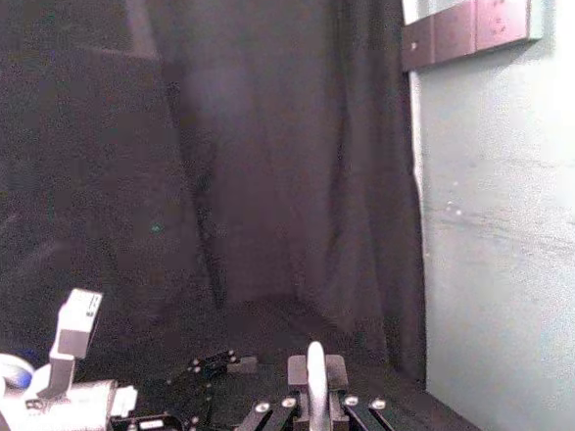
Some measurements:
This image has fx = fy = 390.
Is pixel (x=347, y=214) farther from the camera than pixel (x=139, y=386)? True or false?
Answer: True
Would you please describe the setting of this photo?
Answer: It is a robot workspace enclosed by dark curtains, with a pale wall on the right.
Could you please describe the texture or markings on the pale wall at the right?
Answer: It has faint horizontal streaks and a few small light marks.
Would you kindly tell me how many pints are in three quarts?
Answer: Six pints
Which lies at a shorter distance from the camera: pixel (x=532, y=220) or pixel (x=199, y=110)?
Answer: Comparing how far pixel (x=532, y=220) and pixel (x=199, y=110) are from the camera, the nearer is pixel (x=532, y=220).
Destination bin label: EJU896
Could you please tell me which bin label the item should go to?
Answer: Bin EJU896
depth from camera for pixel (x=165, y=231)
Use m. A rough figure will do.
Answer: The range from the camera to pixel (x=165, y=231) is 0.79m.
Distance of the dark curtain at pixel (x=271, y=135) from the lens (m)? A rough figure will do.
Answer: The depth at the dark curtain at pixel (x=271, y=135) is 0.82m.
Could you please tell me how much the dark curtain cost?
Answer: Sorry, the photo can't show that.
